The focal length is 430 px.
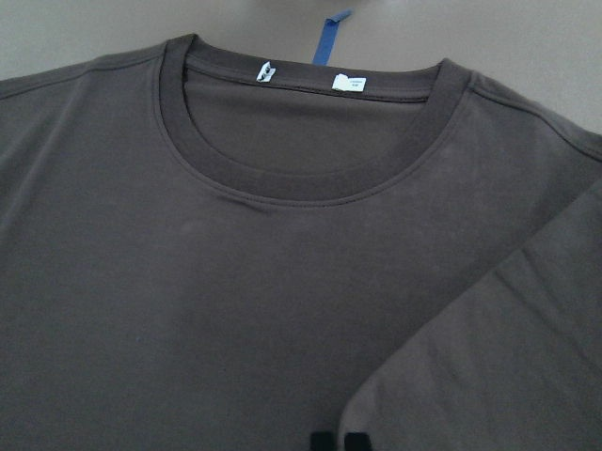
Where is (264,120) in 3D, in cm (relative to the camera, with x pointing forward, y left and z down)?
(27.0, 2.3, -6.4)

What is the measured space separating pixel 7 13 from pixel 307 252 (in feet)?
1.047

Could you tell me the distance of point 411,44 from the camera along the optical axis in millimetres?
279

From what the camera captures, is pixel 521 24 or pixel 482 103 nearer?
pixel 482 103

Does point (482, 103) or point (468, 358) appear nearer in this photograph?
point (468, 358)

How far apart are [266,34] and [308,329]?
0.664ft

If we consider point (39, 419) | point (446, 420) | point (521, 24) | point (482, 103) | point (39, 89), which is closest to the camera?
point (446, 420)

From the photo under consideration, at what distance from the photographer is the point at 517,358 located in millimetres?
195

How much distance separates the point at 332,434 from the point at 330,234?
0.318 feet

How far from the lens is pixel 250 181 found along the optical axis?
25.3cm

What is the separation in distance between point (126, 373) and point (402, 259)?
14.9 centimetres

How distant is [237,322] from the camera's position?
219 millimetres

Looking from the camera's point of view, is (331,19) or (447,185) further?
(331,19)

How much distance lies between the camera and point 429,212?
231 millimetres

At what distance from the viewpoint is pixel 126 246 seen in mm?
245

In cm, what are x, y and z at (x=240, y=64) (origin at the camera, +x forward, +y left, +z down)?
(28.9, 4.1, -10.6)

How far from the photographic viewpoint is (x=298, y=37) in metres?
0.294

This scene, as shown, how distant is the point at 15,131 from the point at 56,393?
7.08 inches

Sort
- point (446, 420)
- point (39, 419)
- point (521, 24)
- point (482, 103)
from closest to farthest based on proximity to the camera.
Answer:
point (446, 420) → point (39, 419) → point (482, 103) → point (521, 24)

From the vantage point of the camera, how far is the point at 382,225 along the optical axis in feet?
0.760

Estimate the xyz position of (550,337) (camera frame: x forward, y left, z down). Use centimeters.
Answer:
(19.7, -11.3, 5.2)

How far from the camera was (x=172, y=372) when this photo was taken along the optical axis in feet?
0.699
